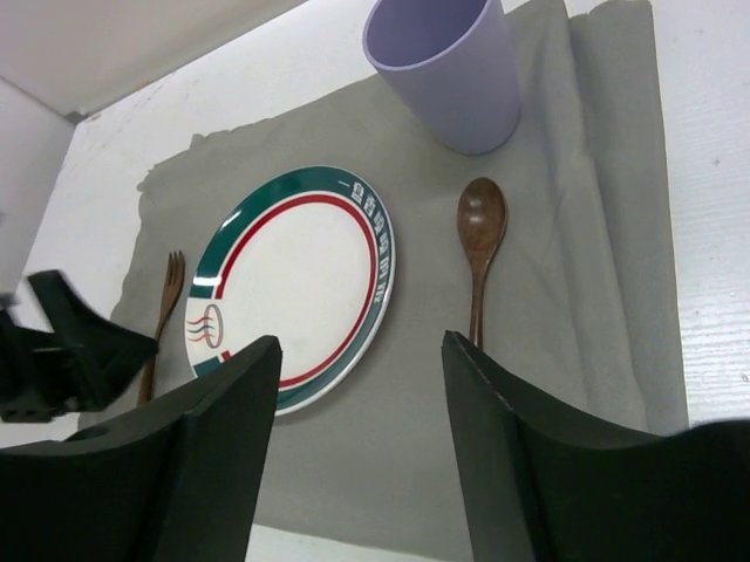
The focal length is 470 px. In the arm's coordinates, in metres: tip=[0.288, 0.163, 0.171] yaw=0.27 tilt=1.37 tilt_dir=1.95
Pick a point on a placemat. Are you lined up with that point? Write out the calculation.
Placemat: pixel (360, 465)
Where the gripper would land if lowered vertically: (494, 415)
Gap right in the picture ≈ -0.089 m
Gap up in the picture ≈ -0.020 m
Picture right, in the arm's axes = (cos(yaw), sin(yaw)) = (cos(0.27), sin(0.27)) = (0.964, 0.267)
Picture up, in the arm's axes = (-sin(yaw), cos(yaw)) = (-0.267, 0.964)
Move = gap right × picture right + gap up × picture up = -0.089 × (0.964, 0.267) + (-0.020) × (-0.267, 0.964) = (-0.080, -0.043) m
Target = tip + move = (0.288, 0.163) + (-0.080, -0.043) = (0.208, 0.120) m
Length of the move = √((-0.080)² + (-0.043)²) = 0.091 m
Lined up (within 0.02 m)? 0.091 ≥ 0.02, so no
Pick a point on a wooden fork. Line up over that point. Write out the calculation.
Wooden fork: pixel (176, 266)
Where the gripper would land if lowered vertically: (494, 415)
Gap right in the picture ≈ -0.293 m
Gap up in the picture ≈ 0.174 m
Picture right, in the arm's axes = (cos(yaw), sin(yaw)) = (cos(0.27), sin(0.27)) = (0.964, 0.267)
Picture up, in the arm's axes = (-sin(yaw), cos(yaw)) = (-0.267, 0.964)
Move = gap right × picture right + gap up × picture up = -0.293 × (0.964, 0.267) + 0.174 × (-0.267, 0.964) = (-0.329, 0.090) m
Target = tip + move = (0.288, 0.163) + (-0.329, 0.090) = (-0.041, 0.253) m
Length of the move = √((-0.329)² + 0.090²) = 0.341 m
Lined up already (within 0.02 m)? 0.341 ≥ 0.02, so no
